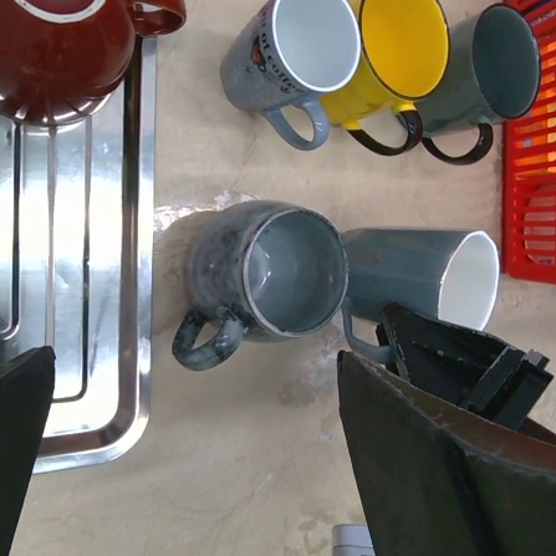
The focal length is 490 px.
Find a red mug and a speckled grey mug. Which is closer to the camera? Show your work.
Red mug: pixel (40, 45), depth ≈ 24.0 cm
Speckled grey mug: pixel (269, 265), depth ≈ 37.5 cm
Depths: 24.0 < 37.5
Closer: red mug
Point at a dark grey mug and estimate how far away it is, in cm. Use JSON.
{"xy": [459, 103], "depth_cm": 38.8}
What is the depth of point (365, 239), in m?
0.367
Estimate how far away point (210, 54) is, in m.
0.361
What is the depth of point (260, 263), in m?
0.377
